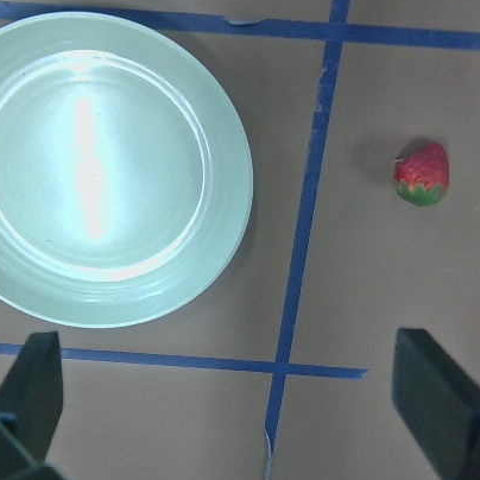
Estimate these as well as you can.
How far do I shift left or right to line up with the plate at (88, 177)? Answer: For the plate at (88, 177): 3.0in left.
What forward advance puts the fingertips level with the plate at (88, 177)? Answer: 7.6in in the pointing direction.
